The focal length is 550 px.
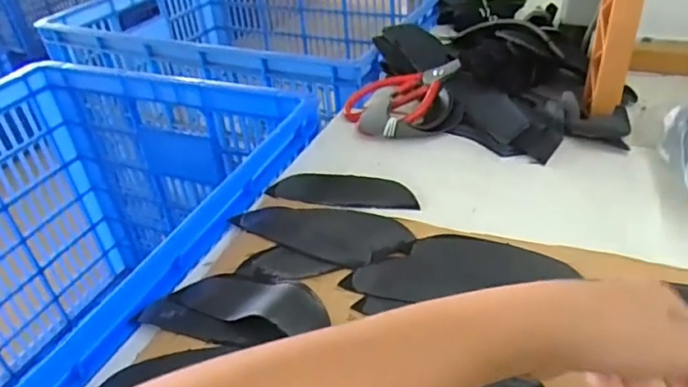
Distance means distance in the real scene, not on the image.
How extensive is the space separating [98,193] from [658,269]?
33.09 inches

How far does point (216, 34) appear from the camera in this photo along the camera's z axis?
1.377 meters

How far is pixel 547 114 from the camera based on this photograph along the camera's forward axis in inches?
22.48

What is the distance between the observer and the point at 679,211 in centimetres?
46.8

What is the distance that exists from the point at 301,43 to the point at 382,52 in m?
0.613

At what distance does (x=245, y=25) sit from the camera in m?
1.347

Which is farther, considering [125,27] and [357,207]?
[125,27]

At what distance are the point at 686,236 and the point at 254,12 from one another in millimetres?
1105

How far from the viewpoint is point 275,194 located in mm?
535

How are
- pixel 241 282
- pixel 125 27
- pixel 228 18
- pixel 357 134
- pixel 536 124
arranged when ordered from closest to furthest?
pixel 241 282 < pixel 536 124 < pixel 357 134 < pixel 125 27 < pixel 228 18

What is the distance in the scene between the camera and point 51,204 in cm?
86.4

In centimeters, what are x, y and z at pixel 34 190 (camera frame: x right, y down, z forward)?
(-46.9, -0.4, 83.2)

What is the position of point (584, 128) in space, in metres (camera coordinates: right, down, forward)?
(0.248, -0.067, 0.567)

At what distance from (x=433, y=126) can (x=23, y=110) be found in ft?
1.958

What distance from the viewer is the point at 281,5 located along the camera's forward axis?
1265 millimetres

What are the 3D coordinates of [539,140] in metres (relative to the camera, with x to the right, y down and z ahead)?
(0.196, -0.053, 0.549)

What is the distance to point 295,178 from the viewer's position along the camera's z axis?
558 millimetres

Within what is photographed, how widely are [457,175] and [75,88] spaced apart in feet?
2.021

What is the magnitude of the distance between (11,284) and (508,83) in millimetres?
745

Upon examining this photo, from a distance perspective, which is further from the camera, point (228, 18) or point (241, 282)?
point (228, 18)

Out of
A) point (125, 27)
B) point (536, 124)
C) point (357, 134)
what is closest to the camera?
point (536, 124)

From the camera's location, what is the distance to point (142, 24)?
46.74 inches

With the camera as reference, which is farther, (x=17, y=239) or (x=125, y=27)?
(x=125, y=27)
